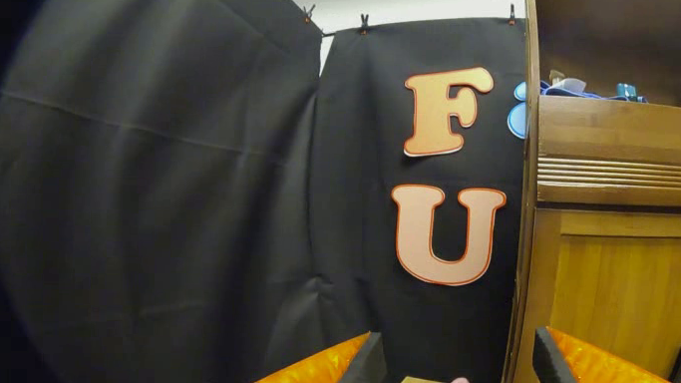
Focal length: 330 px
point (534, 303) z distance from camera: 0.295 m
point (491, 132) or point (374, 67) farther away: point (374, 67)
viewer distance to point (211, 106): 0.685 m
